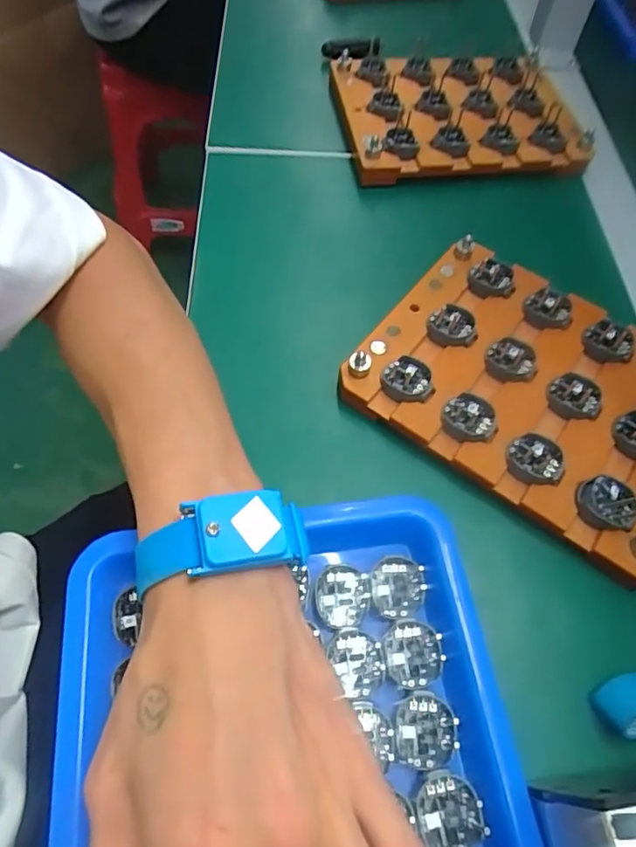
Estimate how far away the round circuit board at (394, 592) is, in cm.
25.9
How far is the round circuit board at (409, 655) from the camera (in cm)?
24.4
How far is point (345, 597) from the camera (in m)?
0.252
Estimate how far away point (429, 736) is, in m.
0.227
